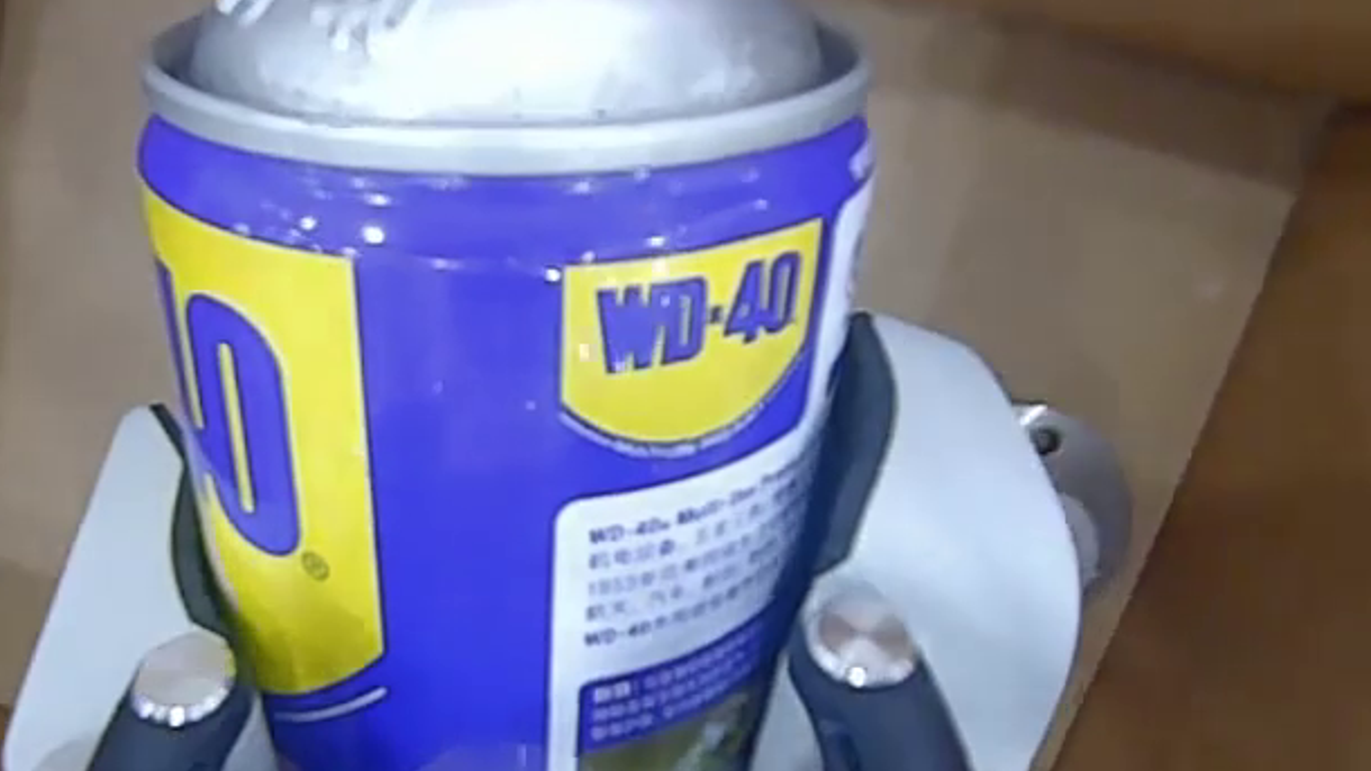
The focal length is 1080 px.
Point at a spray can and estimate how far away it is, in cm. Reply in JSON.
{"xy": [504, 183], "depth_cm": 7.4}
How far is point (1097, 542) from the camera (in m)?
0.238
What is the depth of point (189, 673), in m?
0.088
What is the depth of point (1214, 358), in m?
0.228
